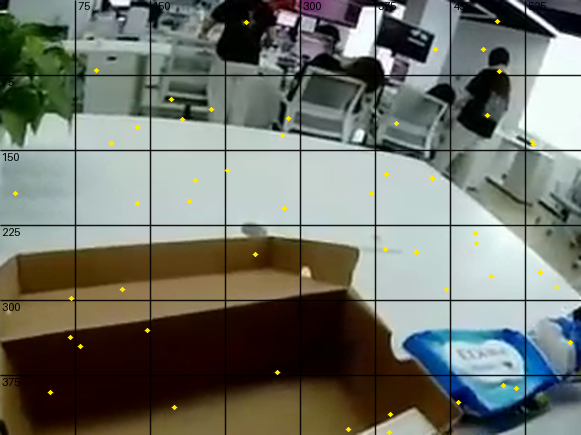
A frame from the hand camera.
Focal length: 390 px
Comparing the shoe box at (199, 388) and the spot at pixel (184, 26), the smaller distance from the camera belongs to the shoe box at (199, 388).
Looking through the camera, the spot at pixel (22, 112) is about 1.4ft away.
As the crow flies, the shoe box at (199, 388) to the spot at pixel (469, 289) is 1.5ft.
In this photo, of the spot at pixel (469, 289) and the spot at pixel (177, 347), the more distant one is the spot at pixel (469, 289).
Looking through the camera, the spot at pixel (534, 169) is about 12.9ft away.
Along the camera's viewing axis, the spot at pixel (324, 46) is 11.3ft out.
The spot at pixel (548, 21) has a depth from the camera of 13.9ft.
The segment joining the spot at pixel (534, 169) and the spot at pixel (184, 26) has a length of 17.0ft.
